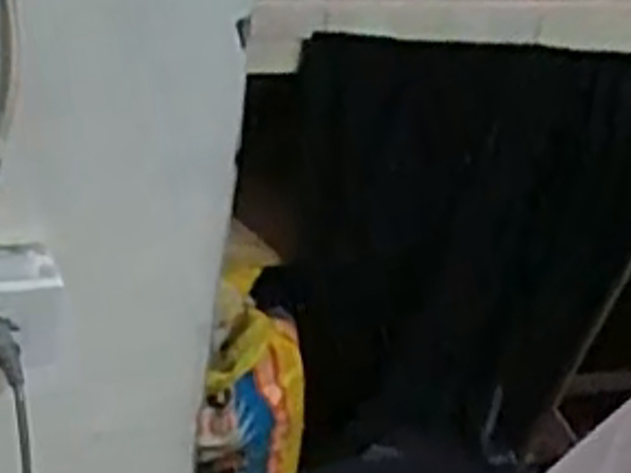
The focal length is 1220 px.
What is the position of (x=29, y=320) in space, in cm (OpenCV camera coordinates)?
(-19.3, 5.6, 80.9)

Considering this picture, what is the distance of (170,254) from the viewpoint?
2.818ft

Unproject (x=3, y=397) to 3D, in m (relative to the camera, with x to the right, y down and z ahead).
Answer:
(-0.231, 0.119, 0.887)

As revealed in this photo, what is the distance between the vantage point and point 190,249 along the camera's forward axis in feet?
2.90

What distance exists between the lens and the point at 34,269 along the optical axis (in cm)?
80.2

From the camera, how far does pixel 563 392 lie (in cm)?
205.1

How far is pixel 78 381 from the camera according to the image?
34.92 inches

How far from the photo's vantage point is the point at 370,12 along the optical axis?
1.52 metres

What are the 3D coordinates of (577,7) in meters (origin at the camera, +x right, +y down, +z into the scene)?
(0.332, -0.291, 1.595)

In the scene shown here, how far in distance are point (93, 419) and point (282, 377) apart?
2.186 feet

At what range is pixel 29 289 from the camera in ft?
2.61

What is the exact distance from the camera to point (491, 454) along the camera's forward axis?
2.05 meters

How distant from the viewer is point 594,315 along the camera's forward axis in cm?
196.2
